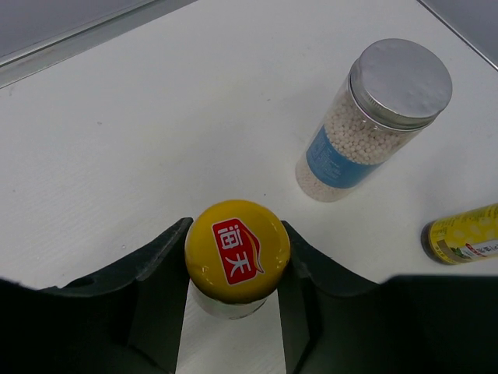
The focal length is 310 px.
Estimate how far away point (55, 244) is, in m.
0.265
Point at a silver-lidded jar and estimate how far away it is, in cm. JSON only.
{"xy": [397, 89], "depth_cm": 16.8}
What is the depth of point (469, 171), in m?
0.328
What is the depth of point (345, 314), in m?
0.048
